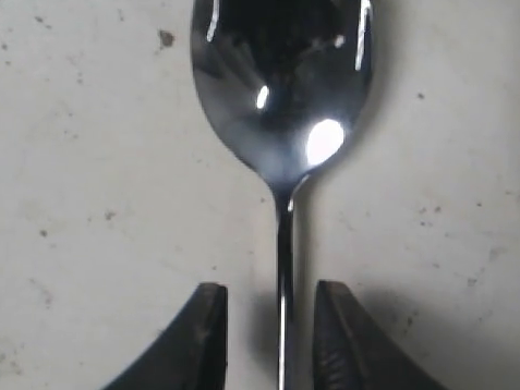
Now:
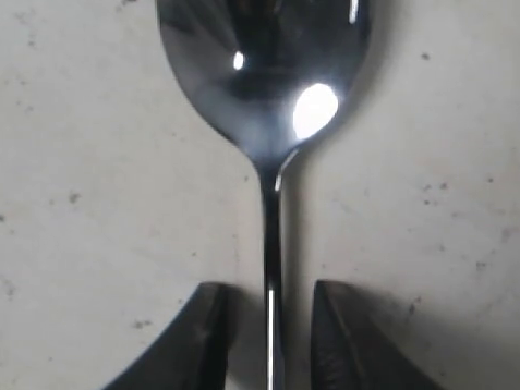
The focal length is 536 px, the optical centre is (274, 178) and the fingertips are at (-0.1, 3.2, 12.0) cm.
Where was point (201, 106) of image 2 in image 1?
[226, 138]
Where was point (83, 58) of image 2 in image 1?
[123, 94]
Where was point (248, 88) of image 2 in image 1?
[267, 123]
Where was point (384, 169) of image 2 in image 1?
[384, 194]
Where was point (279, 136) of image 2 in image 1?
[293, 164]
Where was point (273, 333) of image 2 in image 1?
[285, 340]
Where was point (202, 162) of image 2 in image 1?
[224, 186]
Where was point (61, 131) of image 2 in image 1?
[101, 156]
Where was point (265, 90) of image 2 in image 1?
[281, 125]
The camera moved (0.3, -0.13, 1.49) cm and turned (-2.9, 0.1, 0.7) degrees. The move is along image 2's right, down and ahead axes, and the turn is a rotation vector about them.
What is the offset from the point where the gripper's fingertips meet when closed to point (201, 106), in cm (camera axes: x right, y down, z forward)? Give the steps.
Same point in image 1: (226, 138)
Lens distortion: small
Corrected for the turn = (226, 138) rotated by (2.9, -0.1, -0.7) degrees = (224, 111)
Disparity in x = 224 - 201 = 23 px
Pixels from centre = 224 - 274 = -50 px
Depth = (focal length * move right - pixels from centre * move ahead) / disparity = (536 * 0.3 - (-50) * 1.49) / 23 = (160.8 - (-74.5)) / 23 = 235.3 / 23 = 10.2 cm
Right of the camera = (x - centre x) * depth / focal length = (201 - 274) * 10.2 / 536 = -1.4 cm
Down from the camera = (y - centre y) * depth / focal length = (106 - 178) * 10.2 / 536 = -1.4 cm
Offset = (right, down, depth) - fingertips = (-1.4, -1.4, 10.2) - (-0.1, 3.2, 12.0) = (-1.3, -4.6, -1.8) cm
Would closing now pinch that exact spot? no
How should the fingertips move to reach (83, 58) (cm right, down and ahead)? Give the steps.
Same point in image 1: (123, 94)
Lens distortion: small
Corrected for the turn = (123, 94) rotated by (2.9, -0.1, -0.7) degrees = (119, 68)
Disparity in x = 119 - 83 = 36 px
Pixels from centre = 119 - 274 = -155 px
Depth = (focal length * move right - pixels from centre * move ahead) / disparity = (536 * 0.3 - (-155) * 1.49) / 36 = (160.8 - (-230.95)) / 36 = 391.75 / 36 = 10.9 cm
Right of the camera = (x - centre x) * depth / focal length = (83 - 274) * 10.9 / 536 = -3.9 cm
Down from the camera = (y - centre y) * depth / focal length = (58 - 178) * 10.9 / 536 = -2.4 cm
Offset = (right, down, depth) - fingertips = (-3.9, -2.4, 10.9) - (-0.1, 3.2, 12.0) = (-3.8, -5.6, -1.1) cm
Would closing now pinch that exact spot? no
